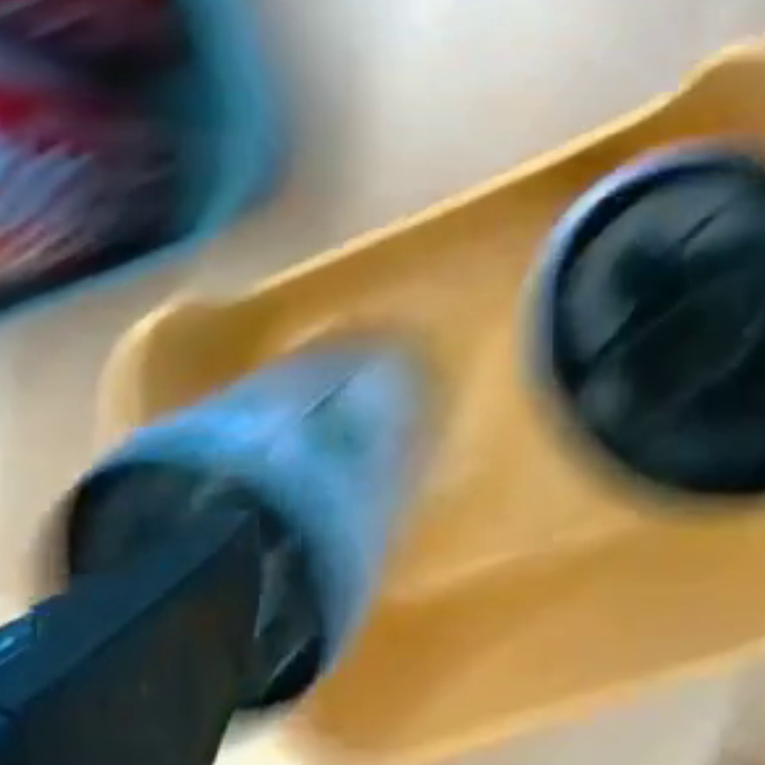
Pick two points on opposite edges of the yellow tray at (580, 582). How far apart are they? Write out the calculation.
Physical size ≈ 15.5 cm
Edges: (461, 196), (677, 670)
Size in the image = √((677 − 461)² + (670 − 196)²) = 521 px
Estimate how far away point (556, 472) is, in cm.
29.6
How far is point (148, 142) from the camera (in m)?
0.260
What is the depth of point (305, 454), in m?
0.152
